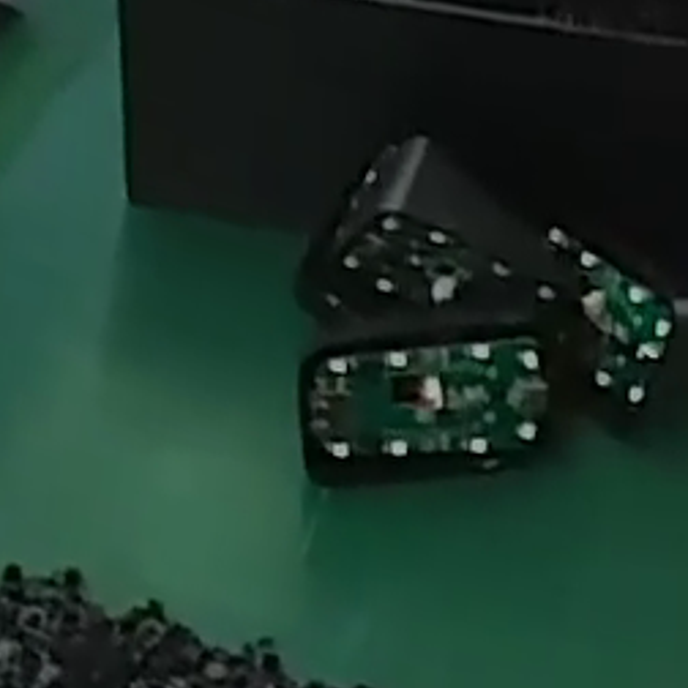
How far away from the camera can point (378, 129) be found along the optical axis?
0.473 metres

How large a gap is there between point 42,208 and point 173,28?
0.193m

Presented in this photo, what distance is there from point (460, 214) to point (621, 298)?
0.056 metres

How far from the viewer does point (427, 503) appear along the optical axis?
0.433 meters

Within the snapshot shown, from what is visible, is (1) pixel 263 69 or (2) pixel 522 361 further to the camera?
(1) pixel 263 69

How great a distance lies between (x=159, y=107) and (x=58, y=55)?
17.0 cm

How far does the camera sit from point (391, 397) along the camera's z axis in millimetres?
416

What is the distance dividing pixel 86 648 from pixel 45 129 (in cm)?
33.1

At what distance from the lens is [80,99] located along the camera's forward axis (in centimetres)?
65.7

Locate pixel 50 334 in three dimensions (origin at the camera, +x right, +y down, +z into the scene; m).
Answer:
(-0.124, -0.004, 0.677)

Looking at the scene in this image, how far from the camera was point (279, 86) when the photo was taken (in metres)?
0.478

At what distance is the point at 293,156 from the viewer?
49.2 centimetres

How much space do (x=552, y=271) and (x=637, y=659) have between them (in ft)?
0.431

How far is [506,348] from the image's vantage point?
0.414 metres

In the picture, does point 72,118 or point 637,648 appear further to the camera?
point 72,118

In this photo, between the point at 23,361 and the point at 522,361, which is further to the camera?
the point at 23,361

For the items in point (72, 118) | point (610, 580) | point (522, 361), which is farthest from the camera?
point (72, 118)

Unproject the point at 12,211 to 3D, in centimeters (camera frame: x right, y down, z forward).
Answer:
(-13.4, -5.3, 64.8)

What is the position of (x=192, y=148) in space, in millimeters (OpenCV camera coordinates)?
(-47, -61, 502)

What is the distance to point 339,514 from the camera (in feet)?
1.403

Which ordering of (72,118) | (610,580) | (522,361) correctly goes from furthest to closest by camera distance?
(72,118) > (610,580) > (522,361)

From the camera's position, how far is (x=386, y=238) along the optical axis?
427 millimetres

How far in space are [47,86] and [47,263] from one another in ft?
0.238
